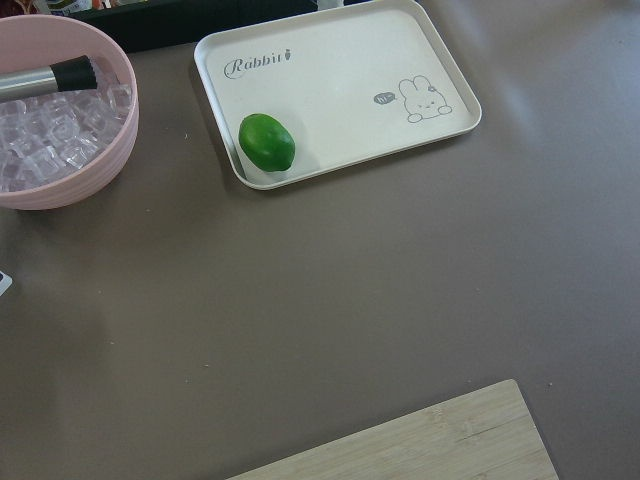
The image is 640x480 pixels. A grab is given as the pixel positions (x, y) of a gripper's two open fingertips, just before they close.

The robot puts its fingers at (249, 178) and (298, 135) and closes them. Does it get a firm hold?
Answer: Yes

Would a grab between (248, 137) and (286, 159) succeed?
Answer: No

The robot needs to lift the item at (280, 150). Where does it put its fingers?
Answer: [[236, 133], [298, 164]]

